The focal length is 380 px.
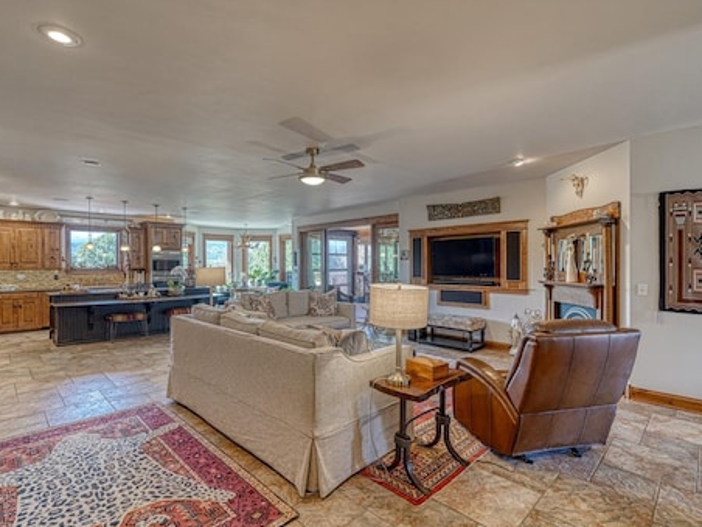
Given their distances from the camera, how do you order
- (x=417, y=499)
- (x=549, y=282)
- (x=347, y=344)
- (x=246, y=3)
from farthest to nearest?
(x=549, y=282), (x=347, y=344), (x=417, y=499), (x=246, y=3)

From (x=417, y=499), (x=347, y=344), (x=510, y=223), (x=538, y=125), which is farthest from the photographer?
(x=510, y=223)

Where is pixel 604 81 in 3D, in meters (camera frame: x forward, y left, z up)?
(2.66, -1.81, 1.29)

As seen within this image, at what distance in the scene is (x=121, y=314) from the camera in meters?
6.95

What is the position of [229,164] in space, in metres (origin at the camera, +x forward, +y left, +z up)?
(4.87, 1.53, 1.26)

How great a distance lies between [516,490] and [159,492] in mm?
2260

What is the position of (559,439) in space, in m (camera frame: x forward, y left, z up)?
(2.70, -1.50, -1.26)

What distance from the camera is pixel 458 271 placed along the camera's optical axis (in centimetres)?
681

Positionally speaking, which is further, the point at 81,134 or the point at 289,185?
the point at 289,185

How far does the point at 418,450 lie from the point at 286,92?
2888 mm

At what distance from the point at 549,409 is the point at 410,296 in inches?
50.0

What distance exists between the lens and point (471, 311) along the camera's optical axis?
21.9ft

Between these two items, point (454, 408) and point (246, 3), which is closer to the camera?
point (246, 3)

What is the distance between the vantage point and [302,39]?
86.8 inches

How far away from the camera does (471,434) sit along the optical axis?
121 inches

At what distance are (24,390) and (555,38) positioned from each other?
5.93 meters

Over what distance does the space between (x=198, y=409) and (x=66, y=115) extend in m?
2.81

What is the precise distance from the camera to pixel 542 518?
7.06 ft

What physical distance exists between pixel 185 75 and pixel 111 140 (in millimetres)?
1905

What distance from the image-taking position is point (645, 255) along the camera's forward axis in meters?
3.82

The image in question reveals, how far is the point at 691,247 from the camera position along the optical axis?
357 cm

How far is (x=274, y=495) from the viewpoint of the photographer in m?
2.39
